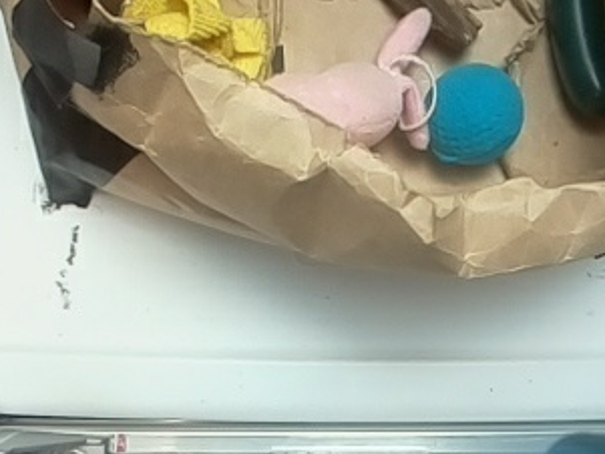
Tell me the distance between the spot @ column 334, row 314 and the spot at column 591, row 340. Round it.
approx. 11 cm
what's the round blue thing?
It's a blue ball with a slightly textured surface.
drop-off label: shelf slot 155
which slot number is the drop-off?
Slot 155
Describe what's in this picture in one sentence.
A crumpled brown paper bag or liner on a white surface holds several items, including a pink plush-like object, a blue ball, something yellow and knitted-looking, and a dark green object.
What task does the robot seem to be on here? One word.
Sorting
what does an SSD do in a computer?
Stores data on flash memory
